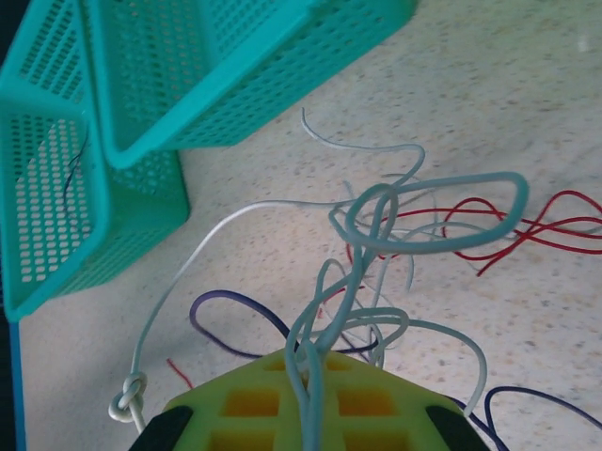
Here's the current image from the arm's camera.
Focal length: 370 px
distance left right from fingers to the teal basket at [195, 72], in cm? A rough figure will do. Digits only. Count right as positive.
-11
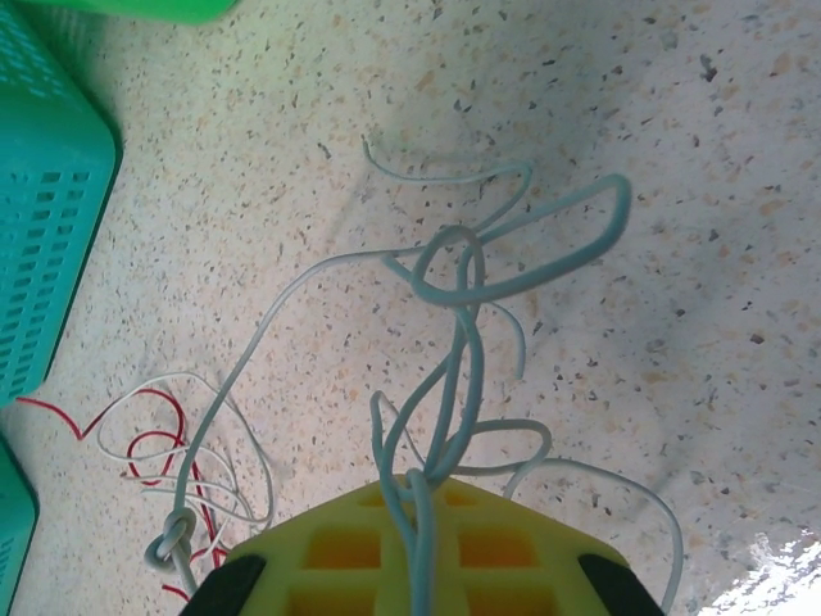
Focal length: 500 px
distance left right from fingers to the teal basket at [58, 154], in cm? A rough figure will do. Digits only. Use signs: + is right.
-16
